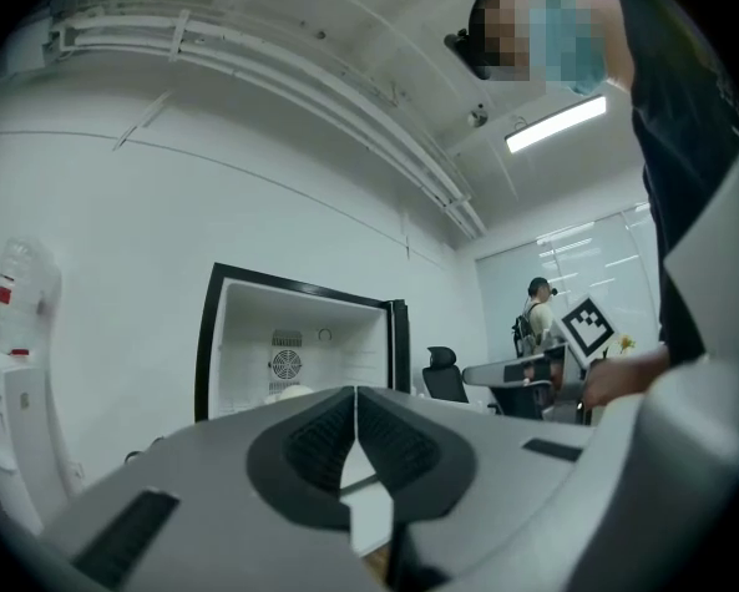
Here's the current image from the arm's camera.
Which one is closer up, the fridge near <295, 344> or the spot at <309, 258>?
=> fridge near <295, 344>
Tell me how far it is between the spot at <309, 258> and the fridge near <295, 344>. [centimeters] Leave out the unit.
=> 70
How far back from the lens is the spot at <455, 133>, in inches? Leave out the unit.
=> 69
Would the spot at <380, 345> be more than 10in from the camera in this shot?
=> Yes.
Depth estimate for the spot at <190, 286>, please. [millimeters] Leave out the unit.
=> 621
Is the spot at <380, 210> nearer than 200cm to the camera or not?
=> Yes.
